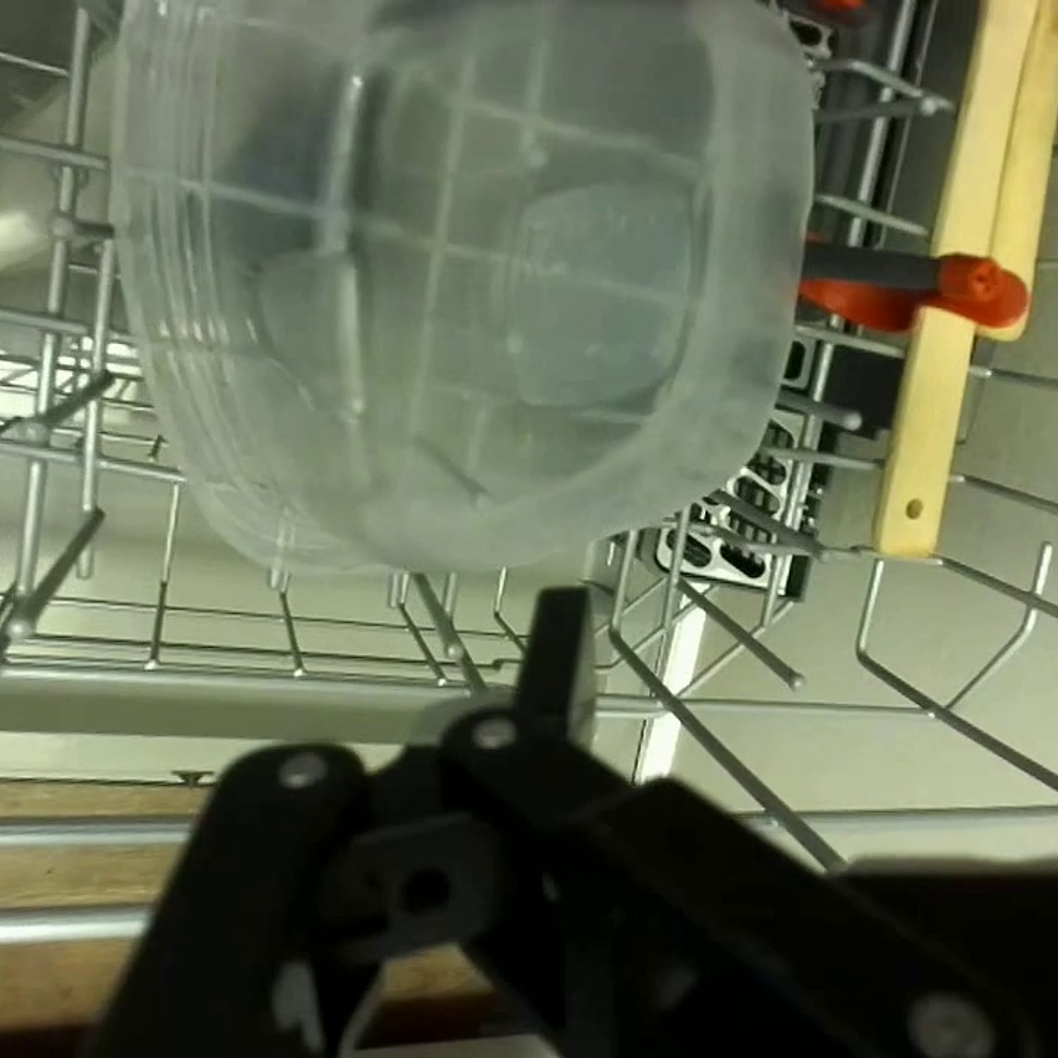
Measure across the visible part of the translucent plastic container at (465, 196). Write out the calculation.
Physical size ≈ 15.6 cm
Edge pixels: (124, 285), (795, 285)
Size in pixels = 795 - 124 = 671 px
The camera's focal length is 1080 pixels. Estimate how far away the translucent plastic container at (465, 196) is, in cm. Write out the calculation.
Depth = focal length · physical size / size in pixels = 1080 · 15.6 / 671 = 25.1 cm
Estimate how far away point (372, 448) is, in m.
0.250
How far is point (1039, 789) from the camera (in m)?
0.505
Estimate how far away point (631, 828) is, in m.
0.093
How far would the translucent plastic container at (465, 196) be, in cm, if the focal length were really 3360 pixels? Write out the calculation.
Depth = focal length · physical size / size in pixels = 3360 · 15.6 / 671 = 78.1 cm
